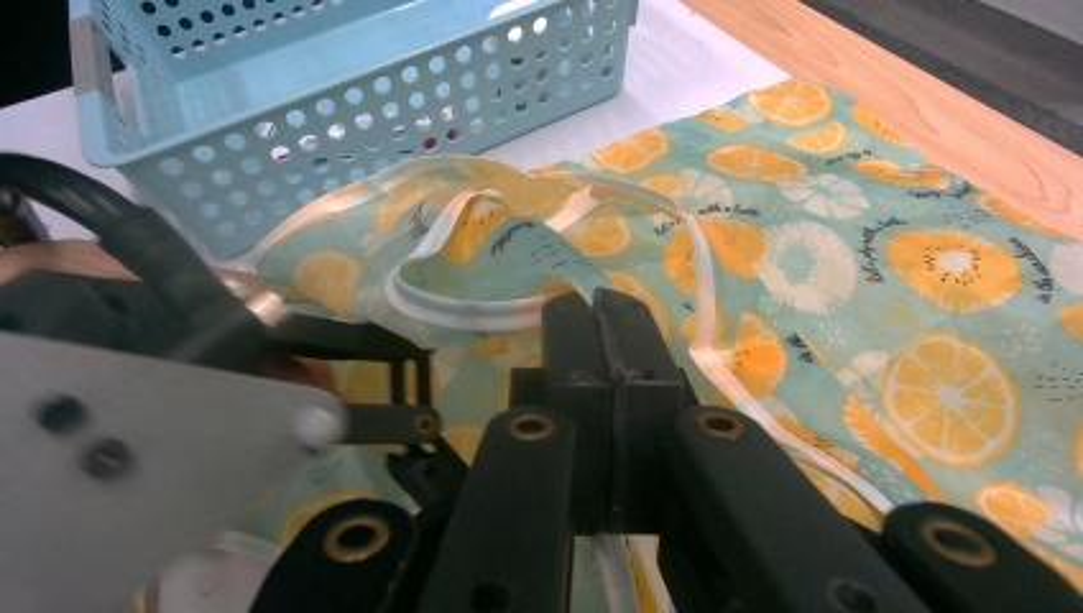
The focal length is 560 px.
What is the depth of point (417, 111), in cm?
29.5
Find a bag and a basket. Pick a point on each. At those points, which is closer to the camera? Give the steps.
Bag: pixel (943, 256), depth ≈ 24.0 cm
Basket: pixel (384, 126), depth ≈ 29.2 cm
Comparison: 24.0 < 29.2
Closer to the camera: bag
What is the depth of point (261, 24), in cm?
41.3
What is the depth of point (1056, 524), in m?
0.19
